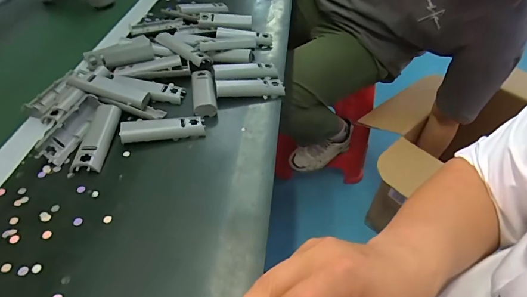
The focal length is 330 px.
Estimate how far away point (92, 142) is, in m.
0.410
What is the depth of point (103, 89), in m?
0.456
